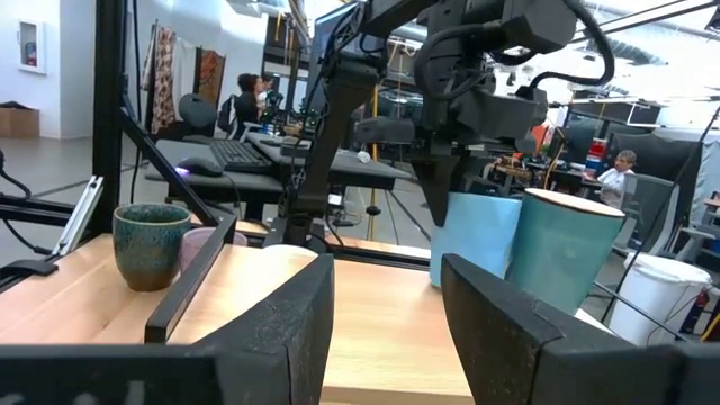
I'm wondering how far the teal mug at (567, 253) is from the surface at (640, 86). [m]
5.40
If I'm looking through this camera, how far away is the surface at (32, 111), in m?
3.98
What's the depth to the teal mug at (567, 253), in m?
0.36
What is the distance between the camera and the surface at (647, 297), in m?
2.12
